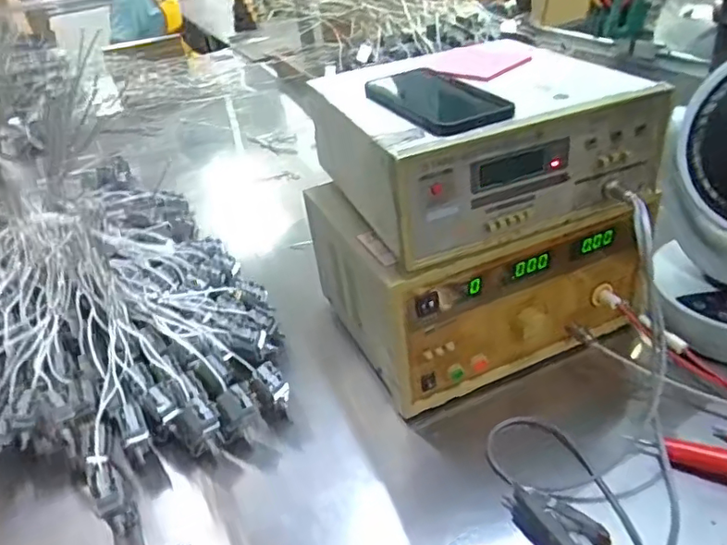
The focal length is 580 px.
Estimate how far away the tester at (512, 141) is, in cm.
59.3
